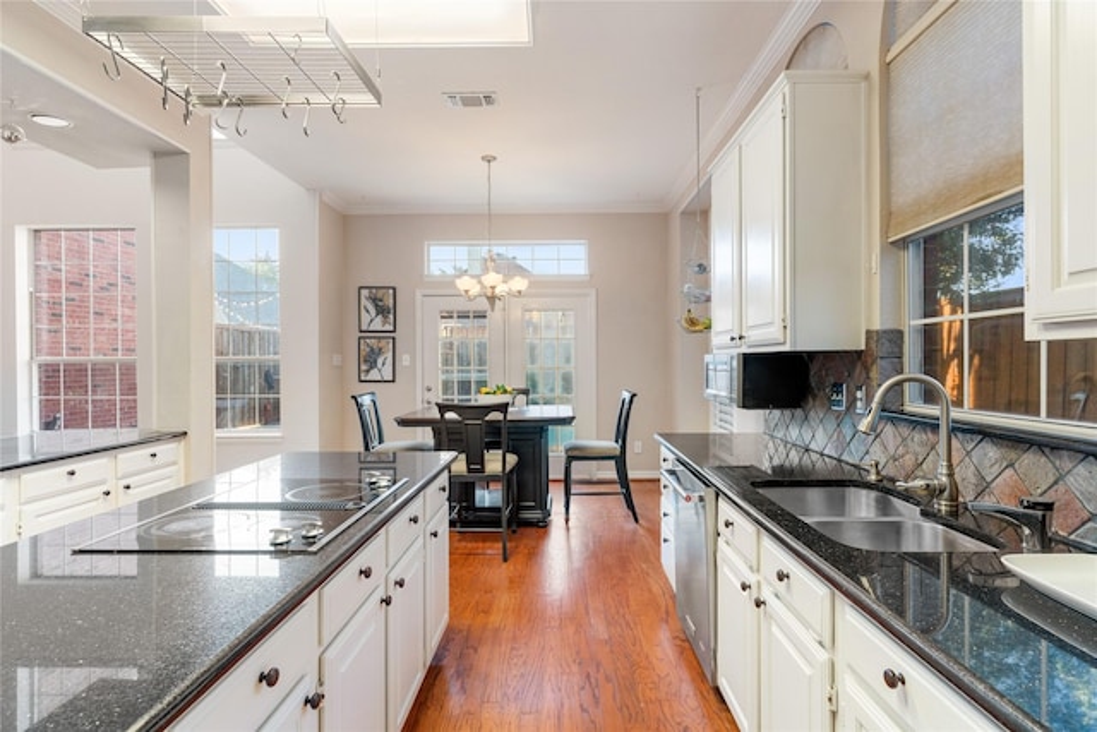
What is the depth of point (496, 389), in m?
4.734
